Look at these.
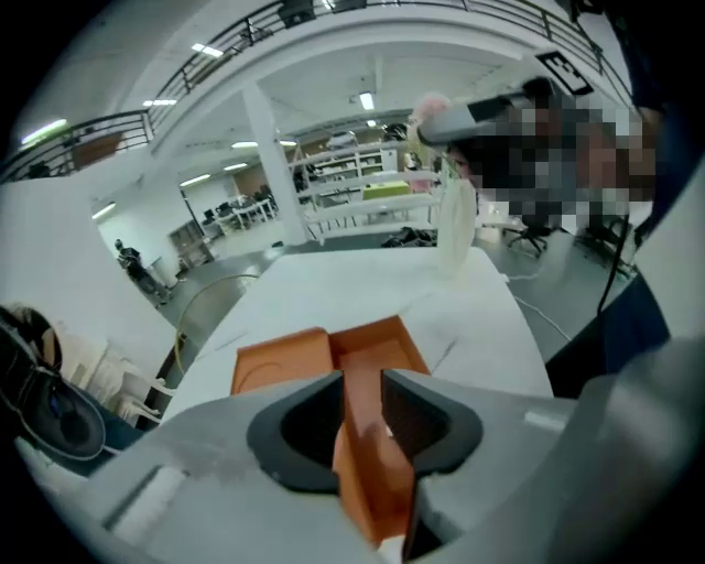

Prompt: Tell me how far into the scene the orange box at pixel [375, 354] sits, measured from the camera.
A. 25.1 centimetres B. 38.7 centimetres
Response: A

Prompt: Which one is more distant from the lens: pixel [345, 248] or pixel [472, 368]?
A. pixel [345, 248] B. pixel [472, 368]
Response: A

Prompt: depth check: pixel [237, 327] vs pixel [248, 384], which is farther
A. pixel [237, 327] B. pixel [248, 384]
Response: A

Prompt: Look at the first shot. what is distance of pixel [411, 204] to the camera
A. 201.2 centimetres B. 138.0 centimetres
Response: A

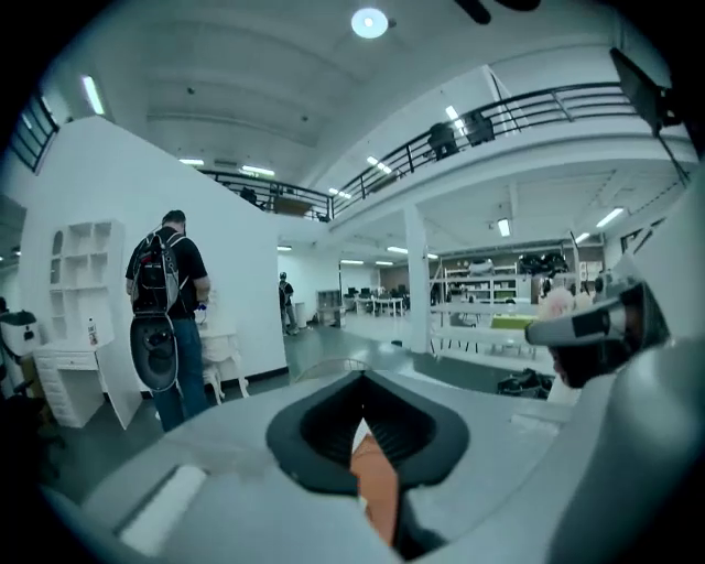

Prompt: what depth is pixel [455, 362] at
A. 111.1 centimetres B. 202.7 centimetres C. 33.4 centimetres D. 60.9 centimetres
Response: B

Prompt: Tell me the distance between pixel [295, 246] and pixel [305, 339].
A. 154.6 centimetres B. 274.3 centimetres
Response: B

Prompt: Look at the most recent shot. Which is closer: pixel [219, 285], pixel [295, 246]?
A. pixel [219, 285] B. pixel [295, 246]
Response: A

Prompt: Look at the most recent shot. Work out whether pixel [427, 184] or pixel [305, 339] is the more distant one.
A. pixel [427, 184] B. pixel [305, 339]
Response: B

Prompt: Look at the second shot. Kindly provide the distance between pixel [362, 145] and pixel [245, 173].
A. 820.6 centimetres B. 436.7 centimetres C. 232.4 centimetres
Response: B

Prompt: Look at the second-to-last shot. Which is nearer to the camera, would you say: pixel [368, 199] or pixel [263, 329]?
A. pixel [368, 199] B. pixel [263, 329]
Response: B

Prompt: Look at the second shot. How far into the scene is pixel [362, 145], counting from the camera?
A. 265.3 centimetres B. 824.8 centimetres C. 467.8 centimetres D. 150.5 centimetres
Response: C

